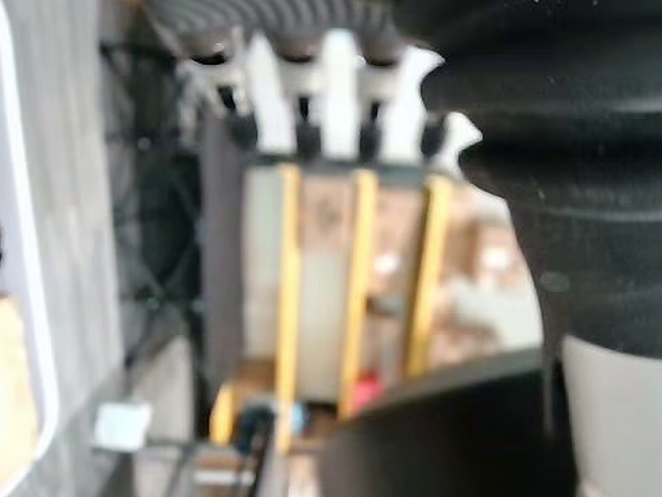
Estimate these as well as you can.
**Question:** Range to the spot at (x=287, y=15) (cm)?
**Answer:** ~9.2 cm

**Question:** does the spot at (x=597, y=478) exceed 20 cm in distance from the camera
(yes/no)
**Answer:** No

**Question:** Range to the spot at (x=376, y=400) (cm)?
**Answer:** ~15.8 cm

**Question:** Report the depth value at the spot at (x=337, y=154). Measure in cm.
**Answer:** ~23.3 cm

